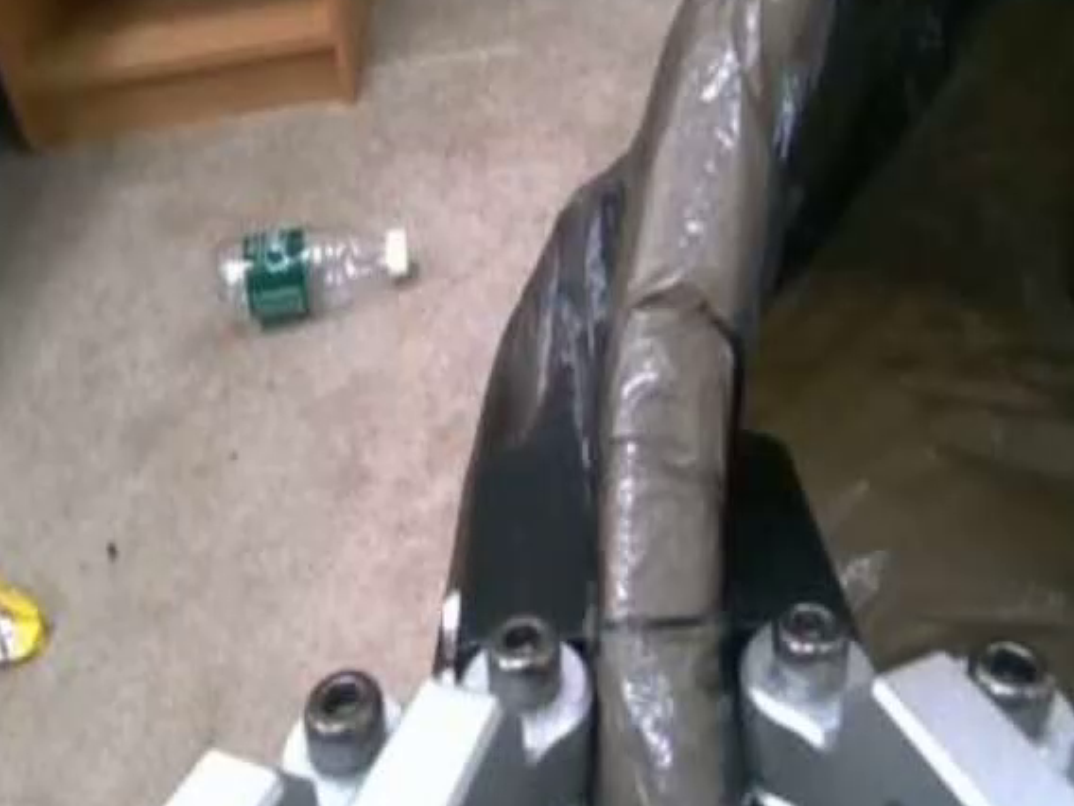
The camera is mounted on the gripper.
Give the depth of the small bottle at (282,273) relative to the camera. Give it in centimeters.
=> 83.3
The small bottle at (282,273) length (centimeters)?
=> 16.6
